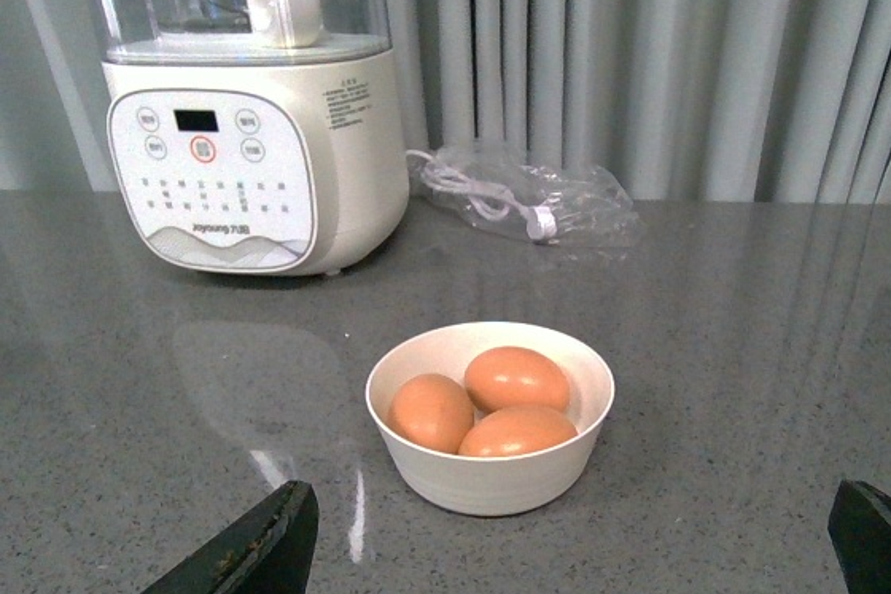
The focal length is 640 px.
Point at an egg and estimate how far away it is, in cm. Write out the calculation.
Pixel: (521, 429)
Opposite edges: (463, 438), (572, 422)
Size in the image = √((572 - 463)² + (438 - 422)²) = 110 px
Actual size ≈ 5.0 cm
Depth = focal length · actual size / size in the image = 640 · 5.0 / 110 = 29.1 cm
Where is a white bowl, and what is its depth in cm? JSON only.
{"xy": [465, 484], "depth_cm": 27.1}
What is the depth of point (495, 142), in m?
0.69
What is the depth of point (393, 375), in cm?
31.7
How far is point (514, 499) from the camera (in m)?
0.28
